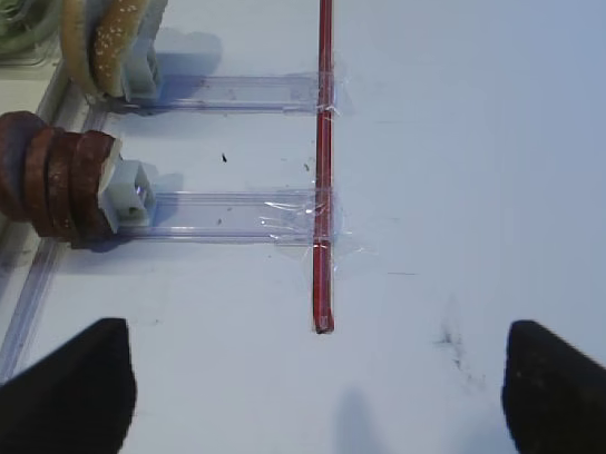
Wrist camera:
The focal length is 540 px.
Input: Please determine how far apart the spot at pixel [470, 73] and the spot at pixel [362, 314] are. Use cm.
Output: 21.7 centimetres
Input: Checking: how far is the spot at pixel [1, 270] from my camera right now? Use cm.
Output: 31.2 centimetres
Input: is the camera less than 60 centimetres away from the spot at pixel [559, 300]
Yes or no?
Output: Yes
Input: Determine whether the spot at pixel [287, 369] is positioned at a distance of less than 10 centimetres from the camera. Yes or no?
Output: No
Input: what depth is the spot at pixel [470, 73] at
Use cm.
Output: 40.3 centimetres
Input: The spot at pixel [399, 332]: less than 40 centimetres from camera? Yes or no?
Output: Yes
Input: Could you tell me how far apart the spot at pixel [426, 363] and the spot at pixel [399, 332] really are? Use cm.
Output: 2.0 centimetres
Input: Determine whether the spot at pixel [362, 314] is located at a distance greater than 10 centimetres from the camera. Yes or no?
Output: Yes
